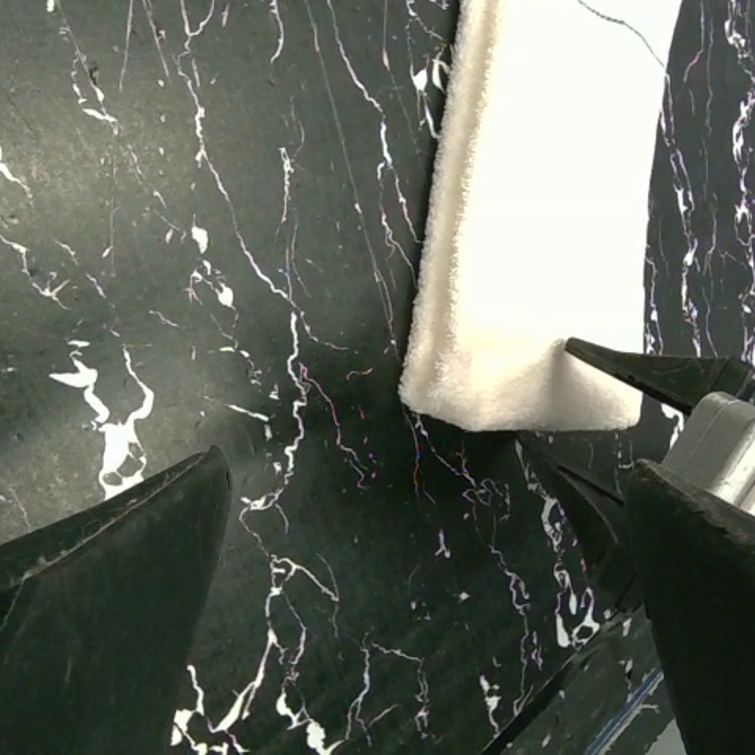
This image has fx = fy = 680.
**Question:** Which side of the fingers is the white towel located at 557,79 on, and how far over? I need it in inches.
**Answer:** right: 2.4 inches

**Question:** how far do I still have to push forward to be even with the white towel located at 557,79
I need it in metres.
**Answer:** approximately 0.242 metres

